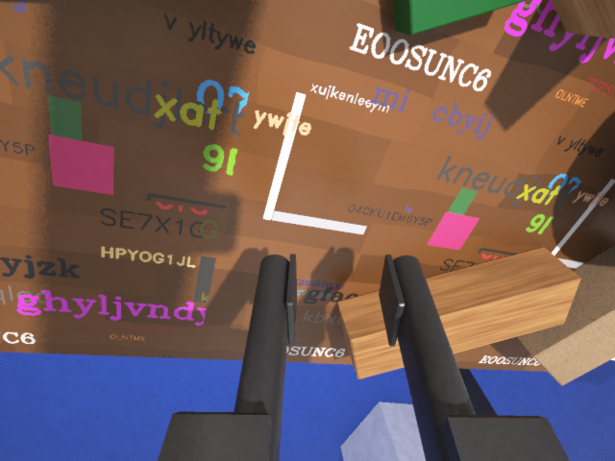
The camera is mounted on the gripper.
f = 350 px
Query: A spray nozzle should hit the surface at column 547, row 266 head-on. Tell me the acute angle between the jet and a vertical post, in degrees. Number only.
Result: 90
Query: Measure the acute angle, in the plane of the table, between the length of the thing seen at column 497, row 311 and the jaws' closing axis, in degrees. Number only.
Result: 11
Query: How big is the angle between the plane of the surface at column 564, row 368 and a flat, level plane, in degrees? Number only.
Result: 0
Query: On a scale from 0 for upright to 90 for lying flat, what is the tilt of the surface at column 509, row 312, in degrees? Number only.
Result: 90
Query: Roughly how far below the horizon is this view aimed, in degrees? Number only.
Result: 54
